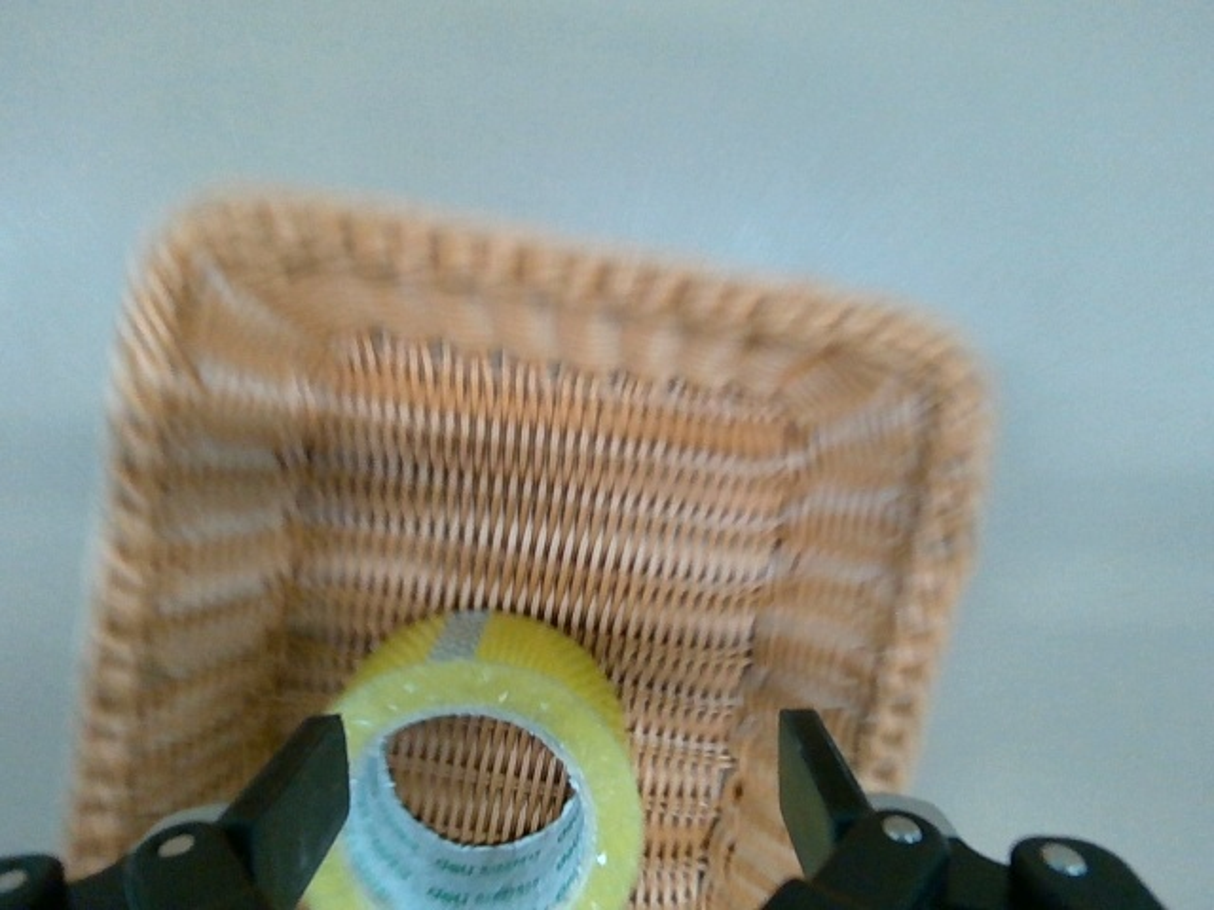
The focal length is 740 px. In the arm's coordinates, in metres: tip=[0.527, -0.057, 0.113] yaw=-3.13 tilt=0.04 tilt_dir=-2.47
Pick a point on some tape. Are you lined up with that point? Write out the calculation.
Tape: pixel (484, 789)
Where the gripper would land: (569, 597)
Offset right in the image ≈ -0.034 m
Offset up in the image ≈ -0.074 m
Image right, in the arm's axes = (cos(yaw), sin(yaw)) = (cos(-3.13), sin(-3.13)) = (-1.000, -0.012)
Image up, in the arm's axes = (-sin(yaw), cos(yaw)) = (0.012, -1.000)
Move = offset right × image right + offset up × image up = -0.034 × (-1.000, -0.012) + (-0.074) × (0.012, -1.000) = (0.033, 0.074) m
Goal = tip + move = (0.527, -0.057) + (0.033, 0.074) = (0.560, 0.017) m
Length of the move = √(0.033² + 0.074²) = 0.081 m
Lined up (within 0.02 m)? 0.081 ≥ 0.02, so no
